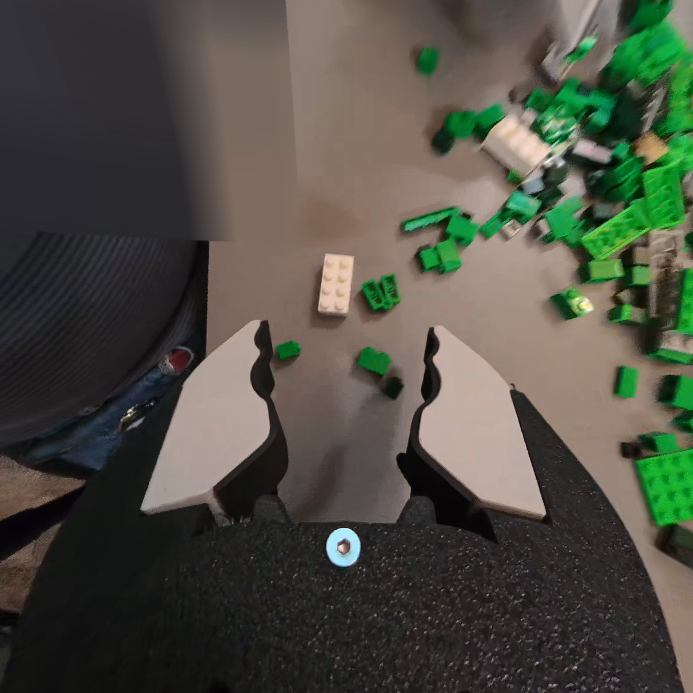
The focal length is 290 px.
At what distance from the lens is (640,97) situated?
0.560 feet

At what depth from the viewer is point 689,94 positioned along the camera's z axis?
0.521ft

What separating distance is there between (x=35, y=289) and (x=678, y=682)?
9.40 inches

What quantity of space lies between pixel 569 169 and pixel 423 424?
19.1 cm

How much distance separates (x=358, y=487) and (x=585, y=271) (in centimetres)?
17.0

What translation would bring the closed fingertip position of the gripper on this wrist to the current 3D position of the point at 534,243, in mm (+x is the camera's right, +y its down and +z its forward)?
(107, -49, 24)

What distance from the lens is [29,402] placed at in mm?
176

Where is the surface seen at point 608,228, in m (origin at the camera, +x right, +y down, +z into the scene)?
(0.145, -0.065, 0.161)

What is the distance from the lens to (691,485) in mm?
146

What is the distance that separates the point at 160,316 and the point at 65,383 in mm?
67

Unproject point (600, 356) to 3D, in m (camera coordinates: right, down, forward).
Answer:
(0.139, 0.005, 0.159)

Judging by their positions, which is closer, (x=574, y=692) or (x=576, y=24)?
(x=574, y=692)

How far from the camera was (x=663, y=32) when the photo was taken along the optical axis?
0.564ft

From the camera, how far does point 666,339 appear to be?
5.80 inches

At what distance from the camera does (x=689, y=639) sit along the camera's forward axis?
0.467 feet

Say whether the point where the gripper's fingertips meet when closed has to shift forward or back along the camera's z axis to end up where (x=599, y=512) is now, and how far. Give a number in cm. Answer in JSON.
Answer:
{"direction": "back", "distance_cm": 8.5}

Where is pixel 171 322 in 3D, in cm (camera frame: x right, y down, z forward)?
(-13.4, -1.8, 22.3)

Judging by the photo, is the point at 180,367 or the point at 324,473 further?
the point at 180,367

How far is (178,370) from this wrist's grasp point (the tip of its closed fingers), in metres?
0.185

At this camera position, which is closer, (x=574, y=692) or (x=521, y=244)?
(x=574, y=692)

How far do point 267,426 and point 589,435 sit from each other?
17.1cm

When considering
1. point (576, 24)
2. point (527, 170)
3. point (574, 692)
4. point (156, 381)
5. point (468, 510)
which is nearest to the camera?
point (574, 692)

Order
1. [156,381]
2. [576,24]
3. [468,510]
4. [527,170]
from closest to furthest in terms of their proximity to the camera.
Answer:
1. [468,510]
2. [576,24]
3. [527,170]
4. [156,381]

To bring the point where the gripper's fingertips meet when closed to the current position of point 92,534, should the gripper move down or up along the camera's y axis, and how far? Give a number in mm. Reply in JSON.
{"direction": "down", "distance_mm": 45}

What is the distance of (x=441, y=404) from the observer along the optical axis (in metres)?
0.083

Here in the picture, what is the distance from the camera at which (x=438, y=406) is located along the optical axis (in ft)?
0.271

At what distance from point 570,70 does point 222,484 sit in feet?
0.922
